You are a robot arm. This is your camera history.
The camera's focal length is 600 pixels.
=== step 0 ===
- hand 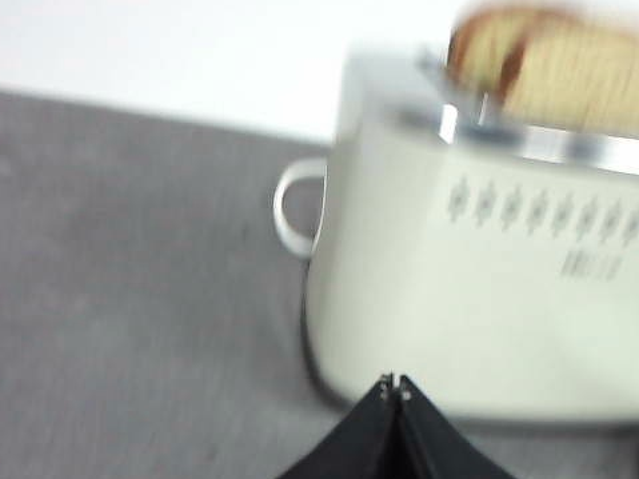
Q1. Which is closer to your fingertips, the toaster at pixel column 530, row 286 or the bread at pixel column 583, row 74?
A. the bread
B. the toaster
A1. B.

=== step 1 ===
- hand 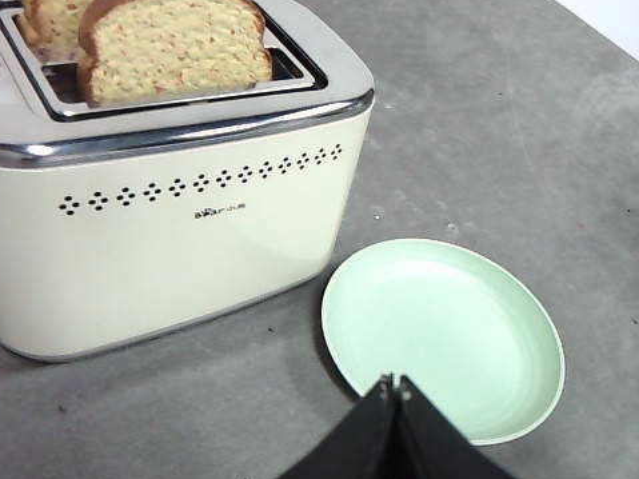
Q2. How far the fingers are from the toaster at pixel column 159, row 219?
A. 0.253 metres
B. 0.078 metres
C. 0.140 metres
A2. A.

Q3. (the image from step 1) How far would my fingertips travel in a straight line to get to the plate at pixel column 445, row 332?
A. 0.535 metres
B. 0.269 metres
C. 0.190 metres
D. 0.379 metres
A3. D.

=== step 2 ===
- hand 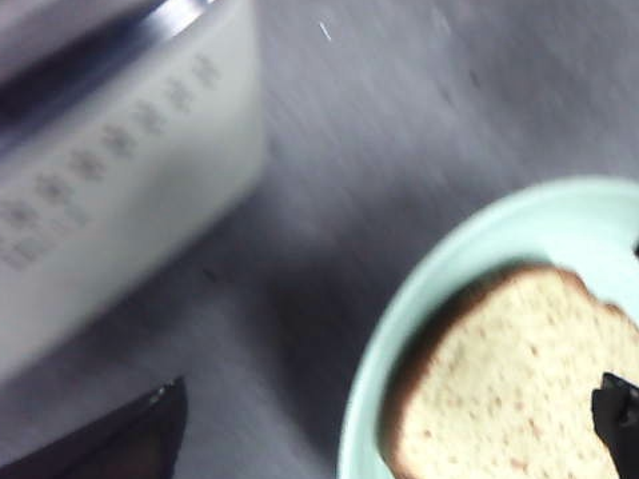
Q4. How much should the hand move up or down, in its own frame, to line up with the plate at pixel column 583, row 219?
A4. up by 0.015 metres

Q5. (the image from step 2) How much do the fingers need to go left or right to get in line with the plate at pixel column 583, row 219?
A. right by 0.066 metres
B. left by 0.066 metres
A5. A.

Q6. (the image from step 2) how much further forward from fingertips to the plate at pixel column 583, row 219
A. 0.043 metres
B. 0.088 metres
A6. B.

